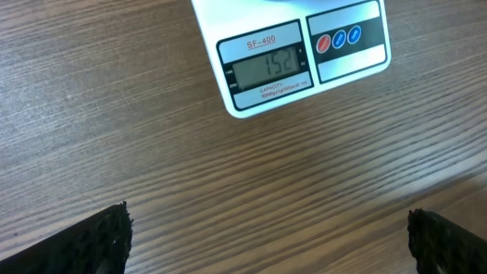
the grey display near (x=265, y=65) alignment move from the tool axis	left: 1 centimetre; up: 1 centimetre
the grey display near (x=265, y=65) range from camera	23 centimetres
